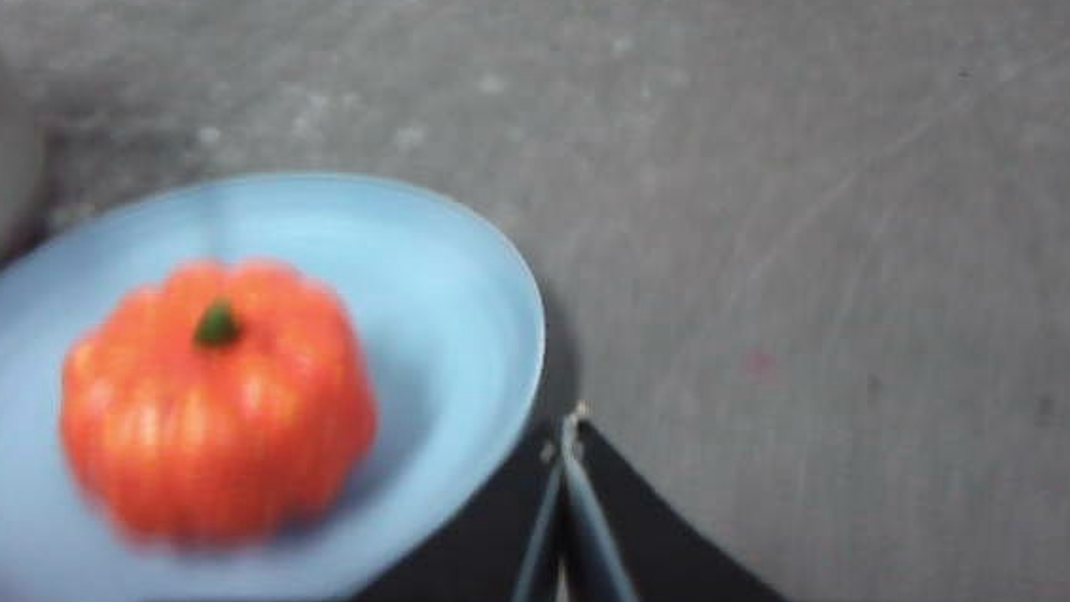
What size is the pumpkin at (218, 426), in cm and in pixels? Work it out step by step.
True size ≈ 7.8 cm
Edges: (218, 264), (218, 542)
Size in the image = 542 - 264 = 278 px
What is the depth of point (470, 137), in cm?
42.0
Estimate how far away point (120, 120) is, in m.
0.44
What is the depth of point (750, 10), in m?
0.54
